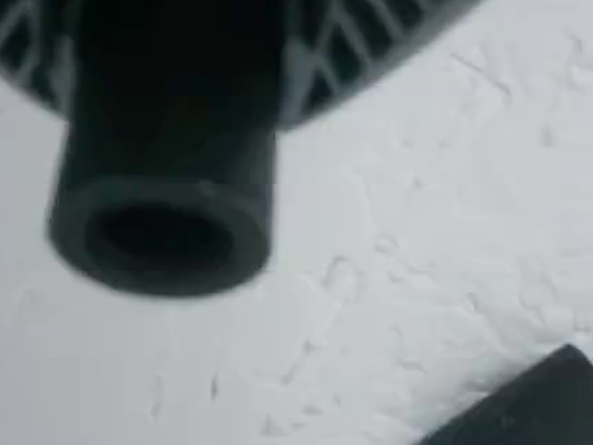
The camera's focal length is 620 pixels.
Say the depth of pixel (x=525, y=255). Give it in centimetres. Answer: 21.2 cm.
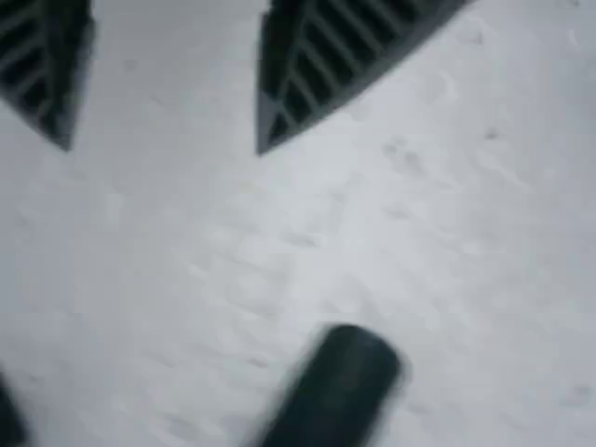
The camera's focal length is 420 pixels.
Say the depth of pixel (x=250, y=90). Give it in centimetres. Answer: 16.6 cm.
